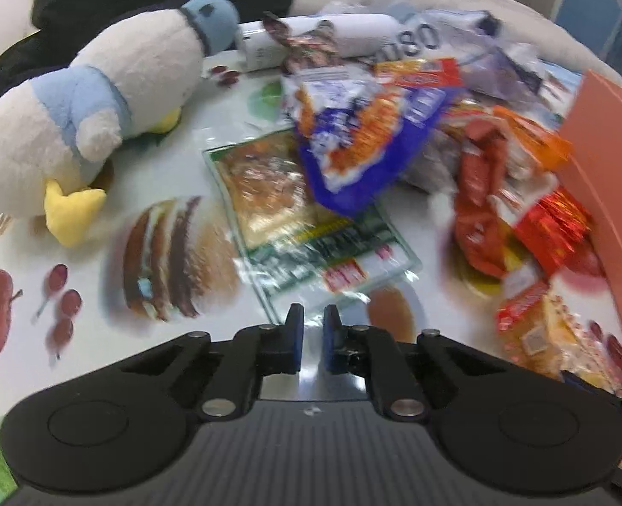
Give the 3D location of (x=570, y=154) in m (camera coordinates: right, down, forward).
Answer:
(0.265, -0.097, 0.234)

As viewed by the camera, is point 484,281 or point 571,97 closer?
point 484,281

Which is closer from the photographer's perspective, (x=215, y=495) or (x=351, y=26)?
(x=215, y=495)

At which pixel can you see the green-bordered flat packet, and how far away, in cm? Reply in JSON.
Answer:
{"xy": [298, 209], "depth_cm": 20.2}

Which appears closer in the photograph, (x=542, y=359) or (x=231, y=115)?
(x=542, y=359)

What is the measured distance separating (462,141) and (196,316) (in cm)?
22.1

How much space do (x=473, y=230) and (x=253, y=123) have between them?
0.200m

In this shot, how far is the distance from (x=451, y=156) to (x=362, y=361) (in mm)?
188

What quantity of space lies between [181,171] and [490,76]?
0.346m

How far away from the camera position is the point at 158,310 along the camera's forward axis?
16.9 cm

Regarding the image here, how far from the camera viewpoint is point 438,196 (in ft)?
0.741

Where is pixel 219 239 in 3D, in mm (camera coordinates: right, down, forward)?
(-58, -8, 198)

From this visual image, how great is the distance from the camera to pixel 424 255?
0.198 metres

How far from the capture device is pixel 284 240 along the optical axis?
19.1 cm

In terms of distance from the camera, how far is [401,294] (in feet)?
0.597

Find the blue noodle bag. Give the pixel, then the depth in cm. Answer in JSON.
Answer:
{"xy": [357, 141], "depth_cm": 18.0}

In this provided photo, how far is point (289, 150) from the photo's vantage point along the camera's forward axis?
0.736 ft

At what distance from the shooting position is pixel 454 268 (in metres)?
0.193

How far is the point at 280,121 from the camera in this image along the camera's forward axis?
0.264 metres
